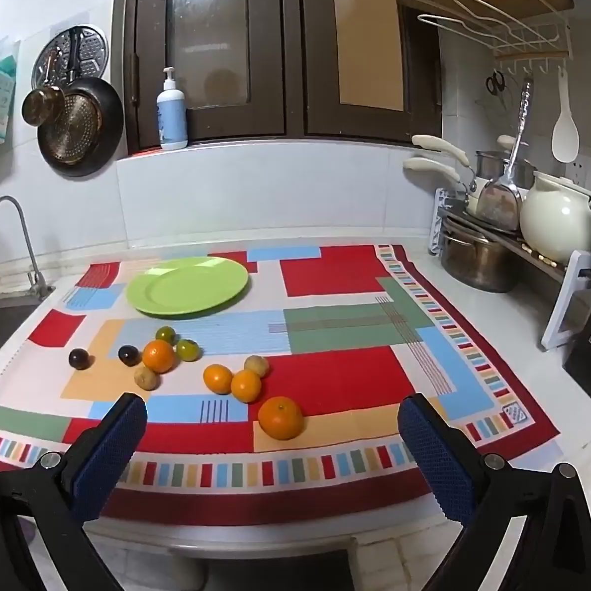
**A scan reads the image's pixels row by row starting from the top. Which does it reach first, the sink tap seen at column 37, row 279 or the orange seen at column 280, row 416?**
the sink tap

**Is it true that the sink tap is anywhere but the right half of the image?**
yes

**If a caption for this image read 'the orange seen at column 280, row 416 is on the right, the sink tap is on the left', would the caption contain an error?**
no

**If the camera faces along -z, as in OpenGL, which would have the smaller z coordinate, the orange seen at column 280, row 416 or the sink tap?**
the sink tap

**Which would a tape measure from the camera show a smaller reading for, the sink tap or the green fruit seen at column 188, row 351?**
the green fruit

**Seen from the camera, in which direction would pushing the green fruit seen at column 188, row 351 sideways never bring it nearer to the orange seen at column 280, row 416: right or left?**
left

